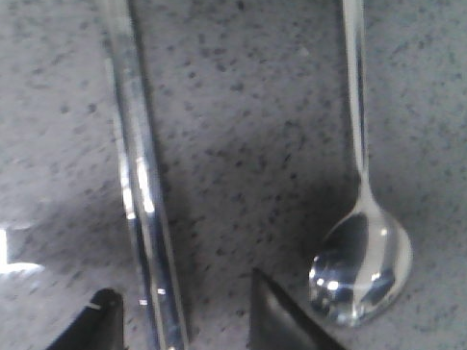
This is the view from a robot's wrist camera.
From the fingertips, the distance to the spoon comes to 80 millimeters.
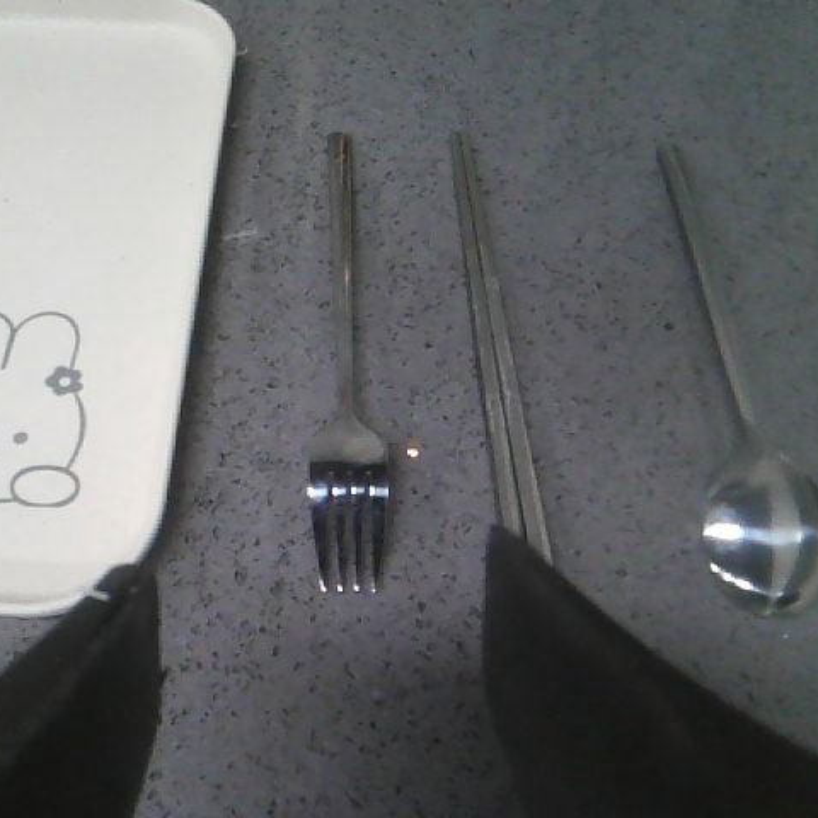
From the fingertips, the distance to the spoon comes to 190 millimeters.
